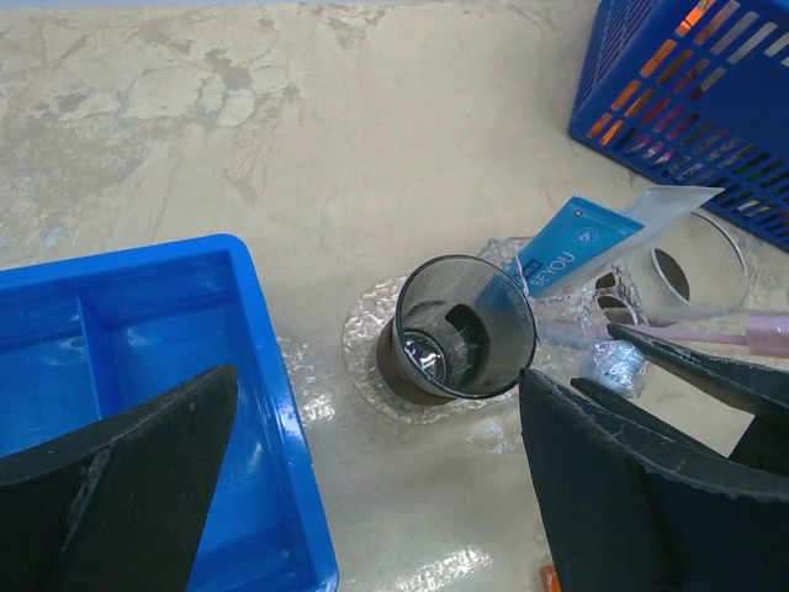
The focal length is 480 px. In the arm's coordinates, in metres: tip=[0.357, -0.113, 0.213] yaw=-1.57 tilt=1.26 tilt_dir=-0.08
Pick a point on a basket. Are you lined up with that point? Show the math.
Basket: pixel (683, 95)
Spot straight below the gripper: (314, 447)
Offset right in the image ≈ 0.283 m
Offset up in the image ≈ 0.285 m
Image right, in the arm's axes = (cos(yaw), sin(yaw)) = (cos(-1.57), sin(-1.57)) = (0.001, -1.000)
Image up, in the arm's axes = (-sin(yaw), cos(yaw)) = (1.000, 0.001)
Move = offset right × image right + offset up × image up = 0.283 × (0.001, -1.000) + 0.285 × (1.000, 0.001) = (0.285, -0.283) m
Target = tip + move = (0.357, -0.113) + (0.285, -0.283) = (0.642, -0.396) m
Length of the move = √(0.285² + (-0.283)²) = 0.402 m
Lined up (within 0.02 m)? 0.402 ≥ 0.02, so no
